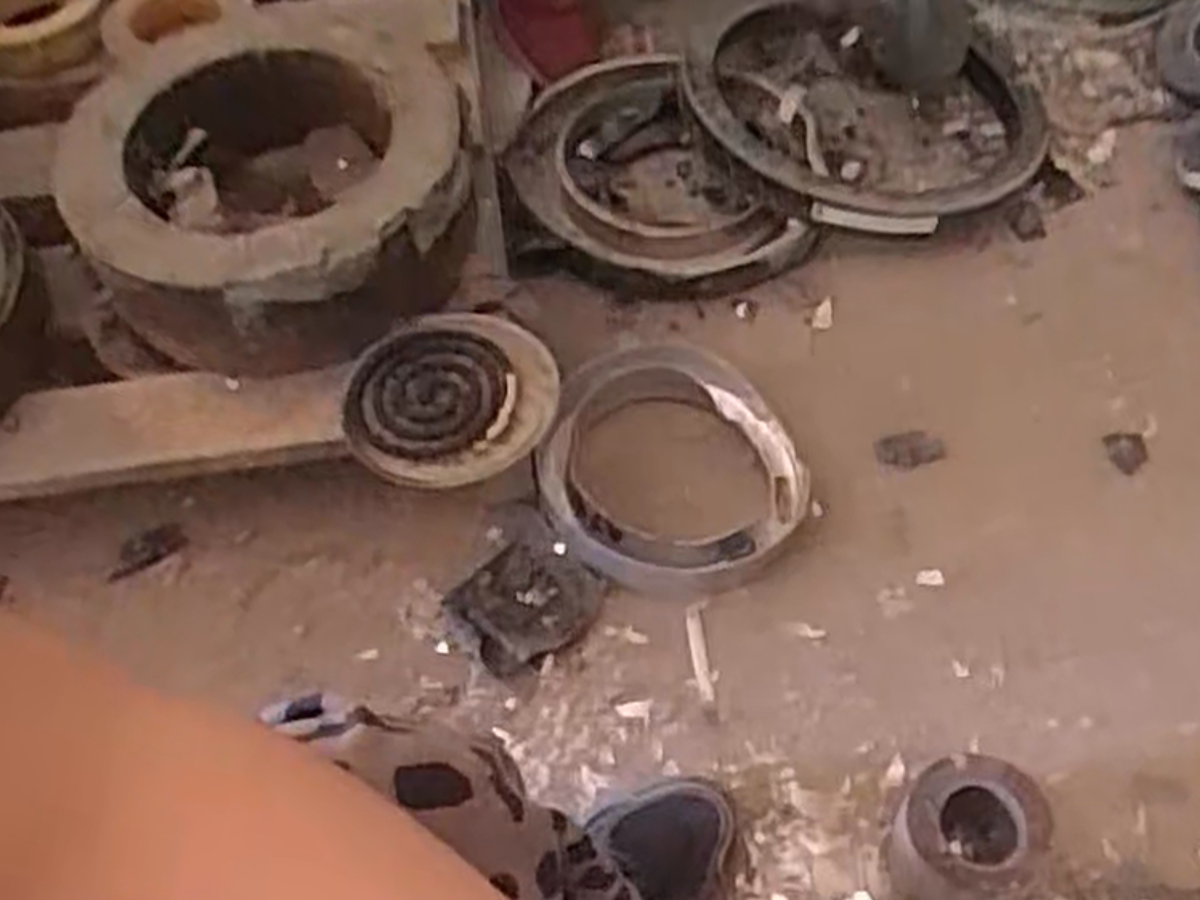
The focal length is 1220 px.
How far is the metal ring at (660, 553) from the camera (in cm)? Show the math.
Edges: (532, 471), (808, 471)
Real size ≈ 20.7 cm
Apparent size = 808 - 532 = 276 px
Distance from the camera = focal length · real size / apparent size = 1220 · 20.7 / 276 = 91.5 cm
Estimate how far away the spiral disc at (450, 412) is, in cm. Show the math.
Edges: (343, 397), (560, 397)
Real size ≈ 14.5 cm
Apparent size = 560 - 343 = 217 px
Distance from the camera = focal length · real size / apparent size = 1220 · 14.5 / 217 = 81.5 cm
